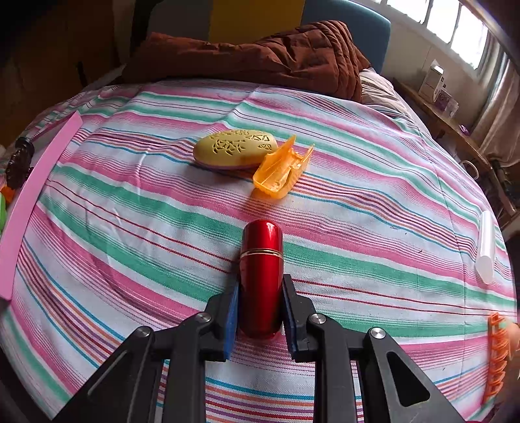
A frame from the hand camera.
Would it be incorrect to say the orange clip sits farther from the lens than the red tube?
no

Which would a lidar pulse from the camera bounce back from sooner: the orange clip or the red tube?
the red tube

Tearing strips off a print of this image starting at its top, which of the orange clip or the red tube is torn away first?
the orange clip

